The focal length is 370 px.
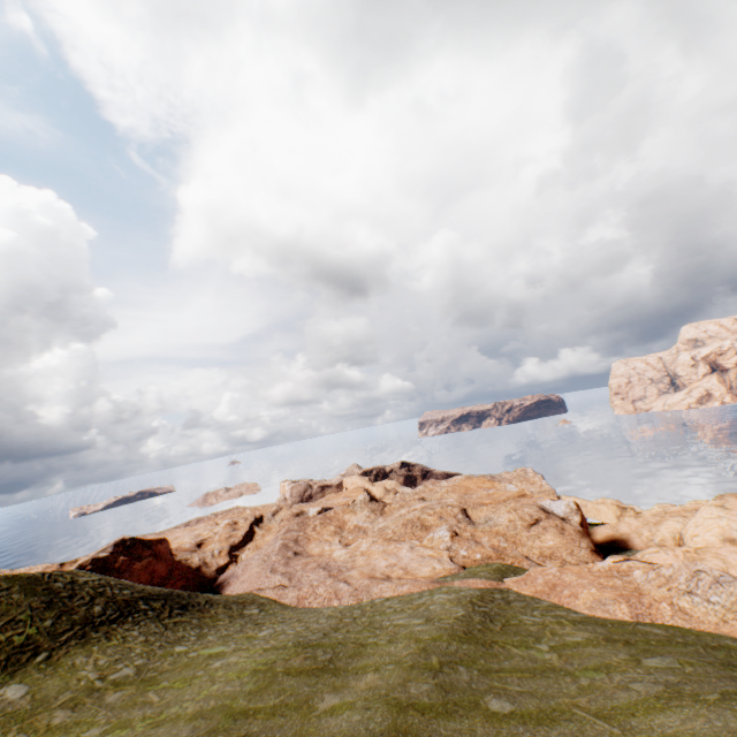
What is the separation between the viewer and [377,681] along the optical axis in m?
14.0

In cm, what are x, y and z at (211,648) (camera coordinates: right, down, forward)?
(-876, 1563, 2055)

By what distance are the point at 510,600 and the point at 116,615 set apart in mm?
24780

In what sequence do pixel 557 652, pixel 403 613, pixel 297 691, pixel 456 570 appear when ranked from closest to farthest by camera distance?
pixel 297 691
pixel 557 652
pixel 403 613
pixel 456 570

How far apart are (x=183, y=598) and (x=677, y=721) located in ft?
99.2

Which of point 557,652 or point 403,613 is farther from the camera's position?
point 403,613

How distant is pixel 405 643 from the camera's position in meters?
17.5

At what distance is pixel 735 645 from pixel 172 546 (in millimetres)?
66542

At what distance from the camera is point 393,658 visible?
15883 millimetres

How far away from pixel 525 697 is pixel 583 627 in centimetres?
843

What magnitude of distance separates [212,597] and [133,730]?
19.1 meters

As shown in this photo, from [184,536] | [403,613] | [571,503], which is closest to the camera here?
[403,613]

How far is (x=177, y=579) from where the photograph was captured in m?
43.1

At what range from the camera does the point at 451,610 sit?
2169cm

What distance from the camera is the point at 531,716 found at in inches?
444

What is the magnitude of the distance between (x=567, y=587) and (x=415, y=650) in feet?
42.6

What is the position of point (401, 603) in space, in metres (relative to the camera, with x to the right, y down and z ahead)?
(2.28, 16.37, 25.61)

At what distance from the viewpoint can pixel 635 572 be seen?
22859mm

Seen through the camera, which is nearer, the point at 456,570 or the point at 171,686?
the point at 171,686

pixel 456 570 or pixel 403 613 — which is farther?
pixel 456 570

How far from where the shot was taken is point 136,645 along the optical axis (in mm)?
20734

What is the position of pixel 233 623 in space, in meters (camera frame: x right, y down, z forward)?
(-9.45, 17.81, 25.73)

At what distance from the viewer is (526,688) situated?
12.9 metres
